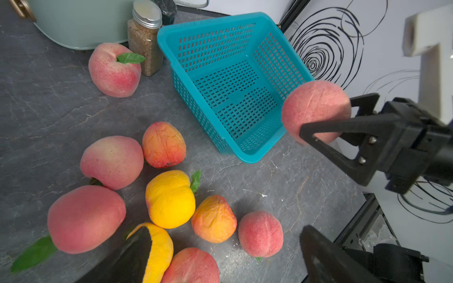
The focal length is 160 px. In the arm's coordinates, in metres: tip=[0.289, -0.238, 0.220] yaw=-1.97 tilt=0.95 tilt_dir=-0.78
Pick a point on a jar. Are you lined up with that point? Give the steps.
Jar: at (145, 24)
Spot straight below the gripper: (175, 221)
Error right in the image ≈ -0.084 m
Error up in the image ≈ 0.267 m
Image right, in the arm's axes = (cos(yaw), sin(yaw)) = (cos(-1.97), sin(-1.97)) = (-0.389, -0.921)
Image up, in the arm's axes = (-sin(yaw), cos(yaw)) = (0.921, -0.389)
Move = error right × image right + error up × image up = -0.084 × (-0.389, -0.921) + 0.267 × (0.921, -0.389) = (0.279, -0.026) m
Target = tip + move = (0.289, -0.238) + (0.279, -0.026) = (0.568, -0.264) m
Distance to move = √(0.279² + (-0.026)²) = 0.280 m
Lined up (within 0.02 m)? 0.280 ≥ 0.02, so no
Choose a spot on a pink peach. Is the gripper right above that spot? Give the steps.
Pink peach: at (115, 77)
Spot straight below the gripper: (175, 221)
Error right in the image ≈ -0.112 m
Error up in the image ≈ 0.193 m
Image right, in the arm's axes = (cos(yaw), sin(yaw)) = (cos(-1.97), sin(-1.97)) = (-0.389, -0.921)
Image up, in the arm's axes = (-sin(yaw), cos(yaw)) = (0.921, -0.389)
Move = error right × image right + error up × image up = -0.112 × (-0.389, -0.921) + 0.193 × (0.921, -0.389) = (0.221, 0.028) m
Target = tip + move = (0.289, -0.238) + (0.221, 0.028) = (0.510, -0.210) m
Distance to move = √(0.221² + 0.028²) = 0.223 m
Lined up (within 0.02 m)? 0.223 ≥ 0.02, so no
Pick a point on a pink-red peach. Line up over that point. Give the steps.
Pink-red peach: at (85, 216)
Spot straight below the gripper: (175, 221)
Error right in the image ≈ -0.099 m
Error up in the image ≈ 0.007 m
Image right, in the arm's axes = (cos(yaw), sin(yaw)) = (cos(-1.97), sin(-1.97)) = (-0.389, -0.921)
Image up, in the arm's axes = (-sin(yaw), cos(yaw)) = (0.921, -0.389)
Move = error right × image right + error up × image up = -0.099 × (-0.389, -0.921) + 0.007 × (0.921, -0.389) = (0.045, 0.088) m
Target = tip + move = (0.289, -0.238) + (0.045, 0.088) = (0.334, -0.150) m
Distance to move = √(0.045² + 0.088²) = 0.099 m
Lined up already (within 0.02 m)? 0.099 ≥ 0.02, so no
